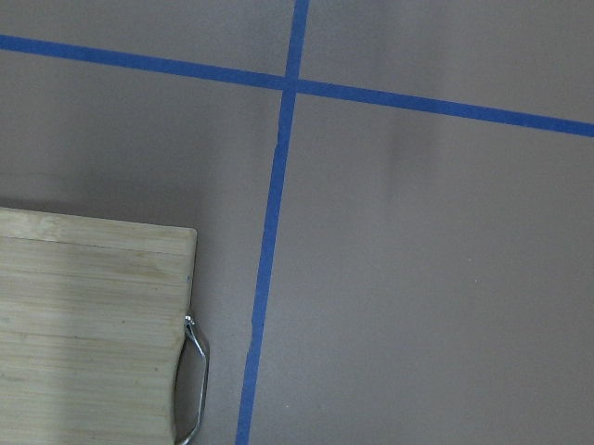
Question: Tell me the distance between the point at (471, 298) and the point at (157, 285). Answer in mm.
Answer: About 240 millimeters

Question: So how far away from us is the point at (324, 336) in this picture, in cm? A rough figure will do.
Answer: About 33 centimeters

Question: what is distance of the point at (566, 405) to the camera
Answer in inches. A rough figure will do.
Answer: About 14 inches

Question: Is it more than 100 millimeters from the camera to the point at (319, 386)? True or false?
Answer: True

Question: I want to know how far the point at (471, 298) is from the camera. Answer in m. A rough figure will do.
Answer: About 0.34 meters

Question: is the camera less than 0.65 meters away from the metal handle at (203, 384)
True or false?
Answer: True

